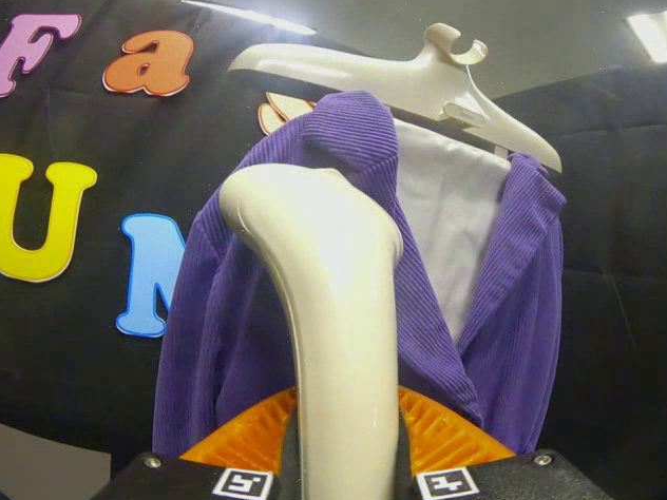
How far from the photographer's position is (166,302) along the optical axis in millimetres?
679

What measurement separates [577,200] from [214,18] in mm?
1086

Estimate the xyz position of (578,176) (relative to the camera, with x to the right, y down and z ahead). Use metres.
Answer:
(0.588, -0.197, 0.662)

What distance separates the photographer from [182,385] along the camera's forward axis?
183 mm

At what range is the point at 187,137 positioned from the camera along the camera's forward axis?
0.699 meters

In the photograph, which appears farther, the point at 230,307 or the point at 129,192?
the point at 129,192

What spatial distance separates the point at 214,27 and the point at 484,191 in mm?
880

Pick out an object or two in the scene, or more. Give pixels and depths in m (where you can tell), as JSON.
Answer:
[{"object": "purple corduroy jacket", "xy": [516, 309], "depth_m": 0.267}, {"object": "hanger", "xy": [400, 82]}, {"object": "cream plastic steamer handle", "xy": [331, 320], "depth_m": 0.111}]

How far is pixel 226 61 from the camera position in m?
0.728

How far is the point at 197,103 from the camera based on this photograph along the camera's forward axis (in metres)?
0.705

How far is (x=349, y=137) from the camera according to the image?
20.0 cm

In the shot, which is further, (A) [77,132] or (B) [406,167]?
(A) [77,132]

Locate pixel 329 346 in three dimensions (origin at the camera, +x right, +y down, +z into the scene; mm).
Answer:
(-1, 36, 108)

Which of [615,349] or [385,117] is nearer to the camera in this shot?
[385,117]

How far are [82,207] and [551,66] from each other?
131.1 centimetres

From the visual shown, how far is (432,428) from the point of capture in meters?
0.097

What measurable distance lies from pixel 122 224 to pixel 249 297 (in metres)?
0.615

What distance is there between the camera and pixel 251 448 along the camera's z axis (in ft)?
0.286
